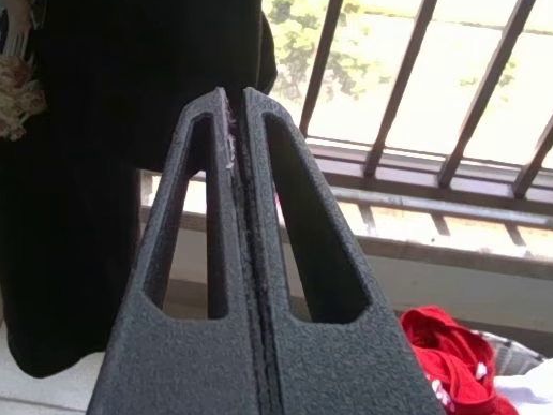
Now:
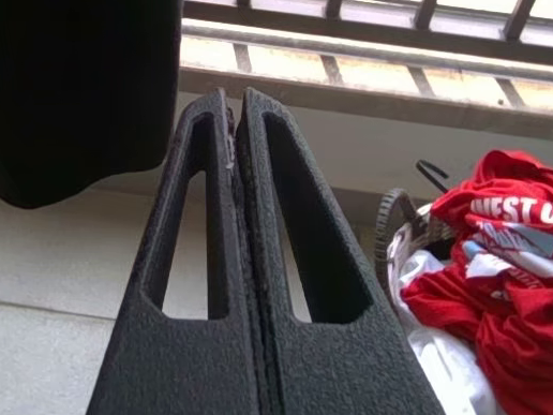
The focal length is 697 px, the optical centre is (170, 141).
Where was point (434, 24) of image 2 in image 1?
[380, 169]
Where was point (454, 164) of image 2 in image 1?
[398, 283]
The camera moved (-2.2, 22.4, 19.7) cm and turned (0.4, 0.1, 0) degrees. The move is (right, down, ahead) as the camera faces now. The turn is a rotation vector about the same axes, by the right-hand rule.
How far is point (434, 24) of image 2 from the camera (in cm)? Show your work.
Same point in image 1: (380, 169)
Lens distortion: small
With the camera's turn undone = (380, 169) rotated by (-0.4, -0.1, 0) degrees = (379, 174)
Shift in y = 174 − 24 = 150 px
Pixels from centre = 174 − 141 = 33 px
Depth = (focal length × move down − pixels from centre × move ahead) ÷ shift = (697 × 22.4 − 33 × 19.7) ÷ 150 = (15612.8 − 650.1) ÷ 150 = 14962.7 ÷ 150 = 99.8 cm
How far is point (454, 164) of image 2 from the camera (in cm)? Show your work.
Same point in image 1: (398, 283)
Lens distortion: small
With the camera's turn undone = (398, 283) rotated by (-0.4, -0.1, 0) degrees = (397, 288)
Shift in y = 288 − 164 = 124 px
Pixels from centre = 288 − 141 = 147 px
Depth = (focal length × move down − pixels from centre × move ahead) ÷ shift = (697 × 22.4 − 147 × 19.7) ÷ 124 = (15612.8 − 2895.9) ÷ 124 = 12716.9 ÷ 124 = 102.6 cm
